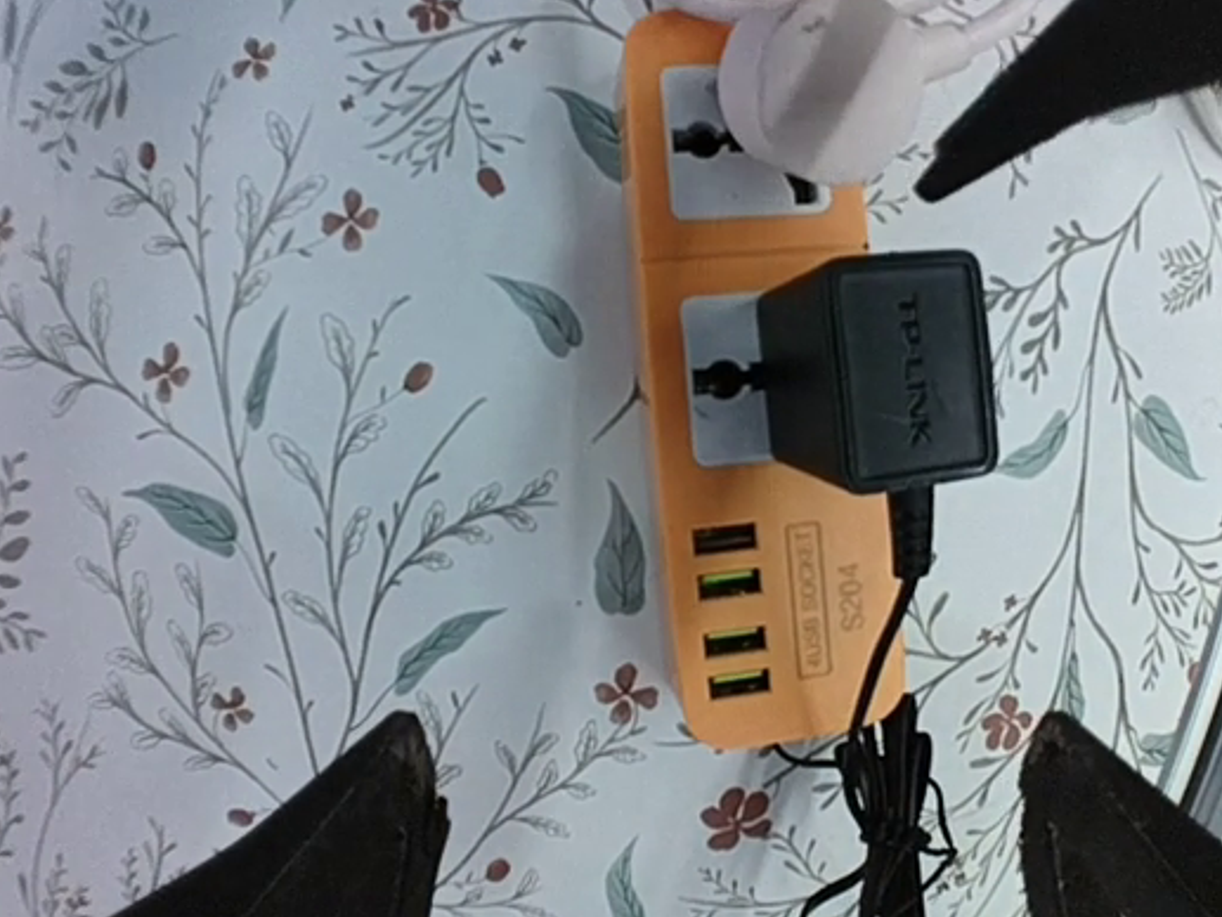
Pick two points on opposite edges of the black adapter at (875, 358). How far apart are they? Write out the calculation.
True span ≈ 3.4 cm
Edge pixels: (866, 255), (888, 490)
Span in the image = sqrt((888 - 866)^2 + (490 - 255)^2) = 236 px
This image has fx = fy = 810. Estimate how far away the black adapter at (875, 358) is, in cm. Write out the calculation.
Depth = focal length * true span / span in the image = 810 * 3.4 / 236 = 11.7 cm
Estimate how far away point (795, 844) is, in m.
0.186
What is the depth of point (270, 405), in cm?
17.3
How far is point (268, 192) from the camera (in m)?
0.175
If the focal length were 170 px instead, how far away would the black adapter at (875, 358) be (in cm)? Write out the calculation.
Depth = focal length * true span / span in the image = 170 * 3.4 / 236 = 2.4 cm
